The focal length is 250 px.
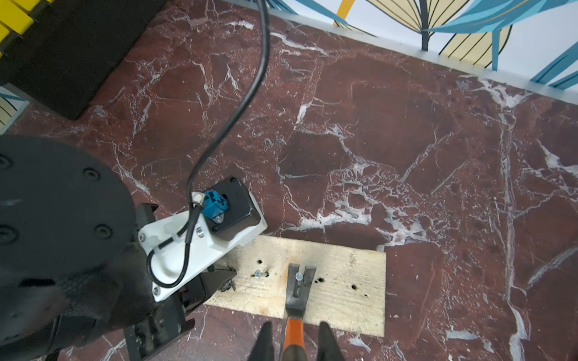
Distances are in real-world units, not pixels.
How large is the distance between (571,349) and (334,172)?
1.035 ft

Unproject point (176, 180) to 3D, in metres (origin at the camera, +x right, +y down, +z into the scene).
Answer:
(-0.168, 0.000, 0.375)

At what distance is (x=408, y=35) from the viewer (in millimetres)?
428

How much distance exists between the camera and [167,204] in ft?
1.191

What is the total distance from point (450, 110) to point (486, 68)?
117 mm

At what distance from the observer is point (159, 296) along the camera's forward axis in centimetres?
17.2

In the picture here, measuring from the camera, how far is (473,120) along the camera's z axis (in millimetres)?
357

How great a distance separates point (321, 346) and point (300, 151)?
1.022ft

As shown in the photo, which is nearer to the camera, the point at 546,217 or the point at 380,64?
the point at 546,217

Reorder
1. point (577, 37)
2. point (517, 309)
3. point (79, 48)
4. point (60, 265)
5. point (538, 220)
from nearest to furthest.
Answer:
point (60, 265)
point (517, 309)
point (538, 220)
point (577, 37)
point (79, 48)

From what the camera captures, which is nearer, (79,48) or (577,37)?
(577,37)

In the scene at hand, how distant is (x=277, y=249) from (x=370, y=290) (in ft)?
0.361

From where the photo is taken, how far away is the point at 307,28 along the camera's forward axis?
45.5 centimetres

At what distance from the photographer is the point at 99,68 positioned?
439mm

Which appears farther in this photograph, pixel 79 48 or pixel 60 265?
pixel 79 48

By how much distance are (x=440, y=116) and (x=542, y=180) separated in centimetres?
14.7

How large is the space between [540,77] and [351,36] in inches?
11.77

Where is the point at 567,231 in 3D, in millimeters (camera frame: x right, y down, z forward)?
(339, 58, 293)

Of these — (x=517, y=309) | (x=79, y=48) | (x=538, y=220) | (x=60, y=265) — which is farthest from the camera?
(x=79, y=48)

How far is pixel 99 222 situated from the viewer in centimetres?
10.2

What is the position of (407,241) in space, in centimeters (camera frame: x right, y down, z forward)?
(15.0, 7.3, 30.9)

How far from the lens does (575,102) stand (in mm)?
353

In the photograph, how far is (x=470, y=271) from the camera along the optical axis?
28.9cm
